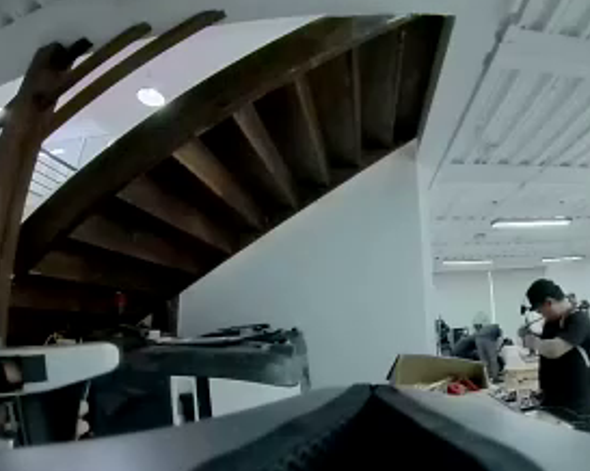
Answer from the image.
At what distance from the camera does the black cap seen at (545,294) appear? -> 150 cm
Say which is more distant from the camera: the spot at (355,195) or the wooden staircase seen at (225,141). -> the spot at (355,195)
Find the distance between the spot at (126,251) and the camera. -> 161 cm
Find the distance between the wooden staircase seen at (225,141) and the black cap seen at (545,294). -> 190 cm
Quick one: depth of the spot at (329,210)? -> 233 cm
